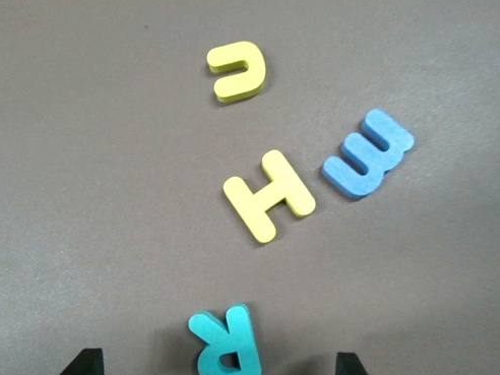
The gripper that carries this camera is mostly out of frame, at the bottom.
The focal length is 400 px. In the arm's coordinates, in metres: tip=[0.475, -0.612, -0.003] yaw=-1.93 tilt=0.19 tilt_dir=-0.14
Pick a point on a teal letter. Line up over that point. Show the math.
Teal letter: pixel (236, 339)
Where the gripper would land: (220, 371)
Gap right in the image ≈ 0.007 m
Gap up in the image ≈ 0.013 m
Image right, in the arm's axes = (cos(yaw), sin(yaw)) = (cos(-1.93), sin(-1.93)) = (-0.352, -0.936)
Image up, in the arm's axes = (-sin(yaw), cos(yaw)) = (0.936, -0.352)
Move = gap right × image right + gap up × image up = 0.007 × (-0.352, -0.936) + 0.013 × (0.936, -0.352) = (0.010, -0.011) m
Goal = tip + move = (0.475, -0.612) + (0.010, -0.011) = (0.485, -0.623) m
Distance to move = √(0.010² + (-0.011)²) = 0.015 m
Lined up before moving (within 0.02 m)? 0.015 < 0.02, so yes
